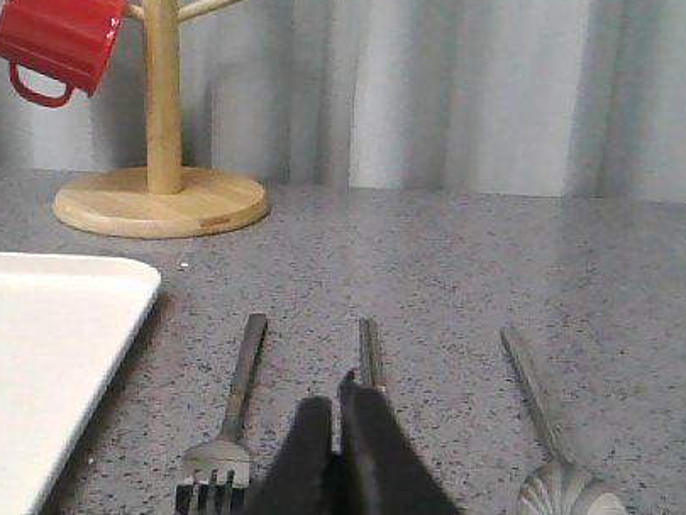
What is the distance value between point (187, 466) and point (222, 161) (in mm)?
422

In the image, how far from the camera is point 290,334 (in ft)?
1.343

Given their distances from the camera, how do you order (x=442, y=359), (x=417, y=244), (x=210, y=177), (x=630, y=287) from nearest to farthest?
1. (x=442, y=359)
2. (x=630, y=287)
3. (x=417, y=244)
4. (x=210, y=177)

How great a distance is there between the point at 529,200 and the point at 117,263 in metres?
0.348

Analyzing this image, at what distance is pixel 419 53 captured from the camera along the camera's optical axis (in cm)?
63.7

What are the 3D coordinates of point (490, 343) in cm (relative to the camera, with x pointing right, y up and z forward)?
(7.2, -4.2, 41.3)

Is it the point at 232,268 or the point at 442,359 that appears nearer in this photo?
the point at 442,359

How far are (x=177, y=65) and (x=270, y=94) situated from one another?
105 mm

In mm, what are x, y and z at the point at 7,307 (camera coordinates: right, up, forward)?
(-169, -25, 419)

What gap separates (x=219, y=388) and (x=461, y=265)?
208mm

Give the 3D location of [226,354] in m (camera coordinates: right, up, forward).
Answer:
(-0.054, -0.045, 0.386)

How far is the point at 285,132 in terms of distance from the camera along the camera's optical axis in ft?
2.208

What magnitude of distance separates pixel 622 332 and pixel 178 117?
0.328 m

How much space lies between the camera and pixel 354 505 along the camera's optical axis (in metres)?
0.088

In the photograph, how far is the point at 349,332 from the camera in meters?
0.415

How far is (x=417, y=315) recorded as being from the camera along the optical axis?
0.439m

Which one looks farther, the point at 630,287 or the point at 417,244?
the point at 417,244

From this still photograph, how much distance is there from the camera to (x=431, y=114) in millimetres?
662

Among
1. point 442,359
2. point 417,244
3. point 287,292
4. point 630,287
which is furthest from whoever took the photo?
point 417,244

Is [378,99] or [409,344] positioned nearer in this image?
[409,344]

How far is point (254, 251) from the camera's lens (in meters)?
0.518

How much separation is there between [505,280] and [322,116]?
248mm

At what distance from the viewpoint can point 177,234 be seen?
0.536 meters
